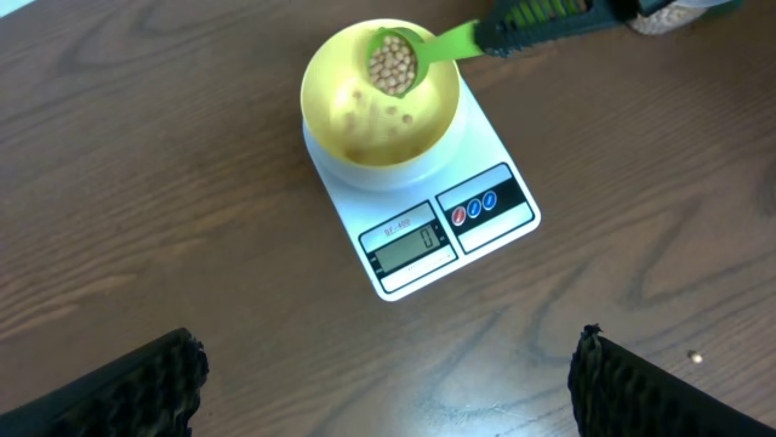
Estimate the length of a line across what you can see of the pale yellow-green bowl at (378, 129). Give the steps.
Real size ≈ 11.9 cm
Edges: (301, 93), (460, 93)
Size in pixels = 460 − 301 = 159 px
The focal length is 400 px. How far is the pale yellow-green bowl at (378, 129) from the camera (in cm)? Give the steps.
Distance from the camera = focal length × real size ÷ size in pixels = 400 × 11.9 ÷ 159 = 29.9 cm
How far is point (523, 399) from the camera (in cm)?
31.4
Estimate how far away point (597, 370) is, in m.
0.089
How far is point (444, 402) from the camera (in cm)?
31.8
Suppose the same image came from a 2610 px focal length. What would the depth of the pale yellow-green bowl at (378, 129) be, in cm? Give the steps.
Distance from the camera = focal length × real size ÷ size in pixels = 2610 × 11.9 ÷ 159 = 195.3 cm
